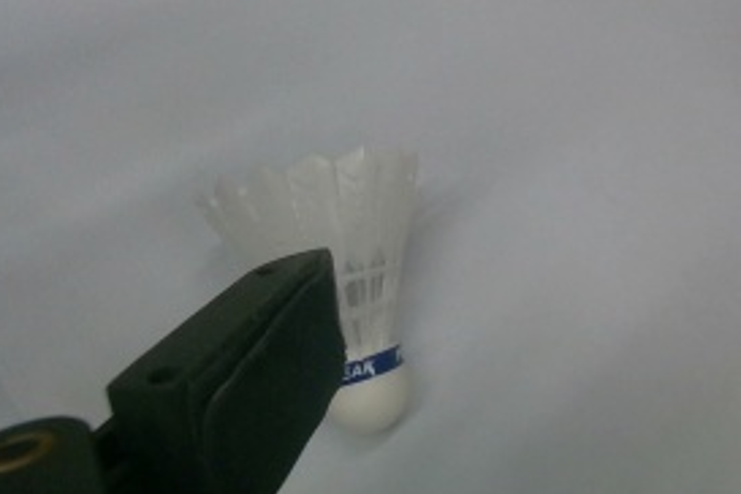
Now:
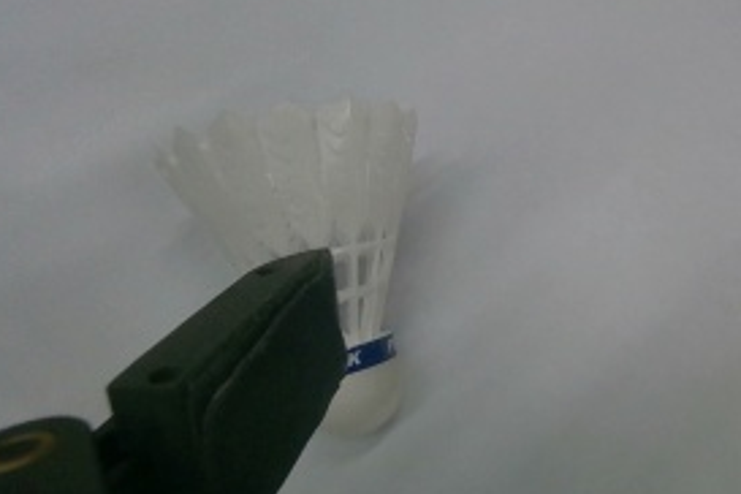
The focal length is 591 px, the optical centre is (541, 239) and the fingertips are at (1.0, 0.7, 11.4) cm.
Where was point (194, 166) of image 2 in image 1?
[233, 208]
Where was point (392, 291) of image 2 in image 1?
[399, 306]
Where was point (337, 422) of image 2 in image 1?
[347, 423]
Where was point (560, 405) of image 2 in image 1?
[549, 405]
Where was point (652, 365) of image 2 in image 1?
[634, 367]
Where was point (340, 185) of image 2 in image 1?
[355, 222]
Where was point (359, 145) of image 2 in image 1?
[371, 187]
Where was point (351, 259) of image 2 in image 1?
[365, 282]
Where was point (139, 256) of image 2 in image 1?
[177, 280]
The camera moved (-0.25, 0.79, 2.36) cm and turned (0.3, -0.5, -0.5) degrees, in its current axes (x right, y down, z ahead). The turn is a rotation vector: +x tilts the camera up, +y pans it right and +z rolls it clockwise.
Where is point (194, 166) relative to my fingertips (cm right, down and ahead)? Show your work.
Match in image 1: (233, 208)
Lens distortion: small
With the camera's turn undone = (233, 208) rotated by (-0.3, 0.5, 0.5) degrees = (240, 209)
Shift in x = 240 − 194 = 46 px
Pixels from centre = 240 − 541 = -301 px
Depth = (focal length × move right − pixels from centre × move ahead) / shift = (591 × (-0.25) − (-301) × 2.36) / 46 = (-147.75 − (-710.36)) / 46 = 562.61 / 46 = 12.2 cm
Right of the camera = (x − centre x) × depth / focal length = (194 − 541) × 12.2 / 591 = -7.2 cm
Down from the camera = (y − centre y) × depth / focal length = (166 − 239) × 12.2 / 591 = -1.5 cm
Offset = (right, down, depth) − fingertips = (-7.2, -1.5, 12.2) − (1.0, 0.7, 11.4) = (-8.2, -2.2, 0.8) cm
Between the fingers? no
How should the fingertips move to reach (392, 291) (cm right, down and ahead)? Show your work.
Match in image 1: (399, 306)
Lens distortion: small
With the camera's turn undone = (399, 306) rotated by (-0.3, 0.5, 0.5) degrees = (404, 308)
Shift in y = 308 − 291 = 17 px
Pixels from centre = 308 − 239 = 69 px
Depth = (focal length × move down − pixels from centre × move ahead) / shift = (591 × 0.79 − 69 × 2.36) / 17 = (466.89 − 162.84) / 17 = 304.05 / 17 = 17.9 cm
Right of the camera = (x − centre x) × depth / focal length = (392 − 541) × 17.9 / 591 = -4.5 cm
Down from the camera = (y − centre y) × depth / focal length = (291 − 239) × 17.9 / 591 = 1.6 cm
Offset = (right, down, depth) − fingertips = (-4.5, 1.6, 17.9) − (1.0, 0.7, 11.4) = (-5.5, 0.9, 6.5) cm
Between the fingers? no
